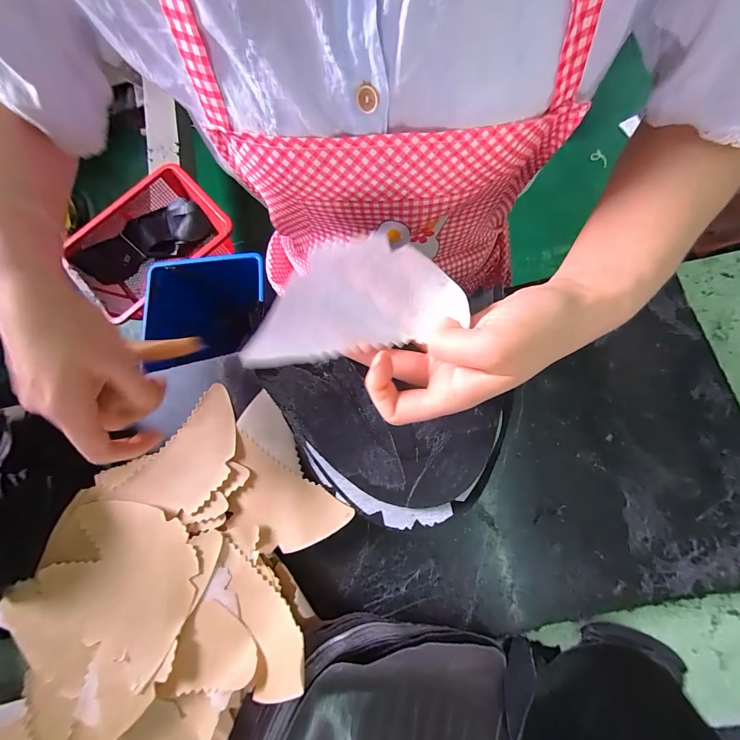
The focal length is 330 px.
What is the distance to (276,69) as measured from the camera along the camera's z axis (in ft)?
0.508

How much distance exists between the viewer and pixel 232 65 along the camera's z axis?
16.1 cm

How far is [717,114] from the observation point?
0.181 m

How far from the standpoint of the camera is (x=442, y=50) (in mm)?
147

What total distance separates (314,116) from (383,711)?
1.367 feet

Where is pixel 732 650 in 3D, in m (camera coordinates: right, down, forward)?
(0.308, 0.238, 0.278)

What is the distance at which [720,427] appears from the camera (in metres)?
0.291

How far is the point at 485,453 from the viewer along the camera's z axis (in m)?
0.236

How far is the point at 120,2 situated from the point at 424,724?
19.56 inches

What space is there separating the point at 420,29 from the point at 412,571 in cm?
35.6

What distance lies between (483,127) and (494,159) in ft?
0.072

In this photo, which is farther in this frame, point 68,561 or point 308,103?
point 68,561

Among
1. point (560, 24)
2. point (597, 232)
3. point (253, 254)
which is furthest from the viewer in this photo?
point (253, 254)

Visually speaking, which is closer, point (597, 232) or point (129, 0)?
point (129, 0)

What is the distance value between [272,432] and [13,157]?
0.274 metres

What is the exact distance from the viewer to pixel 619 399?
0.303 meters

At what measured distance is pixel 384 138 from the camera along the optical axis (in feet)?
0.588

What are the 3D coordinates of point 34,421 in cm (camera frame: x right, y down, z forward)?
(-30.3, 4.7, 29.6)

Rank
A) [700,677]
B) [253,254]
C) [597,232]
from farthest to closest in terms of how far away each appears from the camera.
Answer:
1. [253,254]
2. [700,677]
3. [597,232]

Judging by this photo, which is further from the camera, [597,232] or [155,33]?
[597,232]

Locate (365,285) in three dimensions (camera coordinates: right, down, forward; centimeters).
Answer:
(-0.3, -5.3, 20.5)

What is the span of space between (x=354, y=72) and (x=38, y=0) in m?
0.169

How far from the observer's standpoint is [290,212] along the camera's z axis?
0.254 m
